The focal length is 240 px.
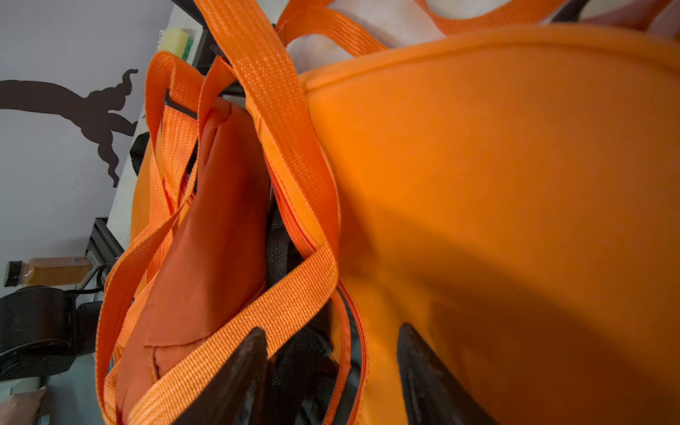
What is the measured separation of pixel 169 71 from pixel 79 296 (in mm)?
354

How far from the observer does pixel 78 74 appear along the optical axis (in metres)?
0.471

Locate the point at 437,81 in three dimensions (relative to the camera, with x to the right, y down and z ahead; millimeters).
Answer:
(35, -37, 78)

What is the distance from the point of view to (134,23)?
506 mm

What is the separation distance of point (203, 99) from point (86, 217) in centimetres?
61.0

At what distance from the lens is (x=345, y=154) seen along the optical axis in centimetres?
10.7

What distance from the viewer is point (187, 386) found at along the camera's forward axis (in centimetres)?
10.2

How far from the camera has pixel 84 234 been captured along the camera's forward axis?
553 millimetres

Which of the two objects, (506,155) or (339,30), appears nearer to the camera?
(506,155)

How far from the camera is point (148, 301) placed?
0.426 ft

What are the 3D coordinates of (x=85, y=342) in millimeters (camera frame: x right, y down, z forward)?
(-313, 165, 303)

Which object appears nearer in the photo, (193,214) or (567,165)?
(567,165)

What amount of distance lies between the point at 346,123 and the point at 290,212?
2.30 inches

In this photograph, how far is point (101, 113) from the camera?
0.513m

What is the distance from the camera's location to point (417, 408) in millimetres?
73

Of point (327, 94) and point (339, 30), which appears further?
point (339, 30)

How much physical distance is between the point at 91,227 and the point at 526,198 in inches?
31.16
